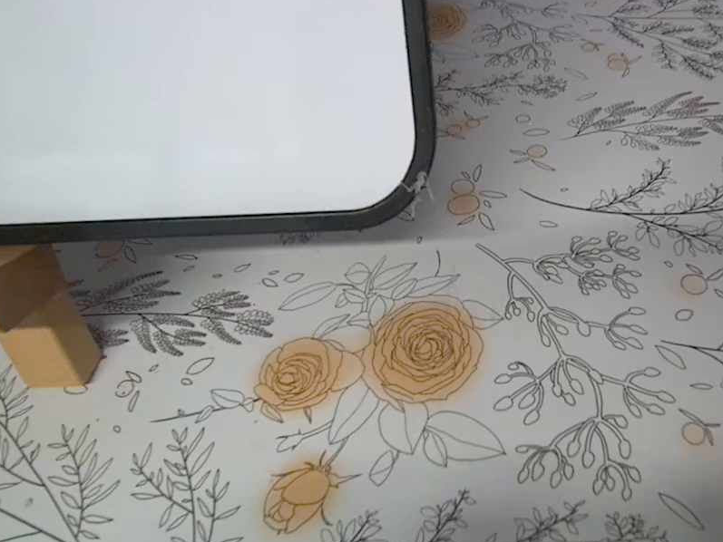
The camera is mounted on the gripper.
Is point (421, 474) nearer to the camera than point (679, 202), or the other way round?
Point (421, 474).
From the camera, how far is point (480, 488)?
~170 millimeters.
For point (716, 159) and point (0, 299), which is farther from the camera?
Point (716, 159).
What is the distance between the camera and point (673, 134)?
~245 millimeters.
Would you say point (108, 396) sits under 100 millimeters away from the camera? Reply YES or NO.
NO.
